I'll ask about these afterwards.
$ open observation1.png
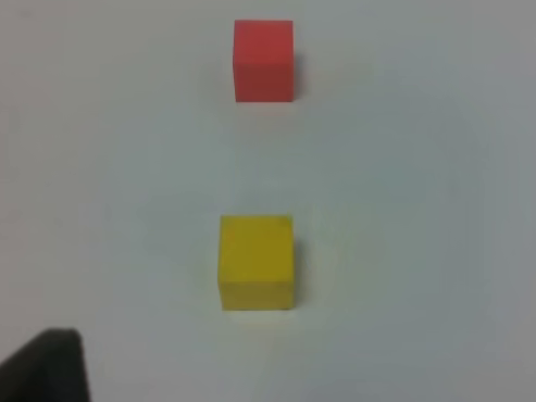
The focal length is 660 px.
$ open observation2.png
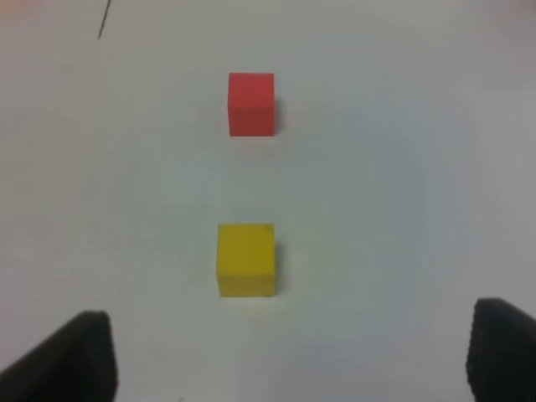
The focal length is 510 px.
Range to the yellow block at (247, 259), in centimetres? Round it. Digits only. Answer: 35
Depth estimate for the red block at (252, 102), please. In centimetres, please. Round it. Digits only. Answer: 43
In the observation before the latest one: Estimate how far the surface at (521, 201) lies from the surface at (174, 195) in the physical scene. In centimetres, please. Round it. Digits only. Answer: 22
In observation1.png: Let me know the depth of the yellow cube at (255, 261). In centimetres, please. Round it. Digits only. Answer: 35
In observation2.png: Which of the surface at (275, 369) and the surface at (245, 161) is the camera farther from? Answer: surface at (245, 161)
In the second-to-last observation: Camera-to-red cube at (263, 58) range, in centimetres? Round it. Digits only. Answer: 43
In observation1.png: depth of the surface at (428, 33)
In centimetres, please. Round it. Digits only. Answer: 50
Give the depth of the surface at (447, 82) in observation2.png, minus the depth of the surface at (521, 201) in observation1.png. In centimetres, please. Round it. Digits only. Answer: 9
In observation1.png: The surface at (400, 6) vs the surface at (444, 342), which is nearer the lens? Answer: surface at (444, 342)
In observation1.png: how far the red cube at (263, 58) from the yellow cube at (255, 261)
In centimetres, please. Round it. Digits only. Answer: 15
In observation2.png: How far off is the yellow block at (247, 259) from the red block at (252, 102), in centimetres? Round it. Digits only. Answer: 15
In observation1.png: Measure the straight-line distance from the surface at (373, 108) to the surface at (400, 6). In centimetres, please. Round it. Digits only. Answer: 11
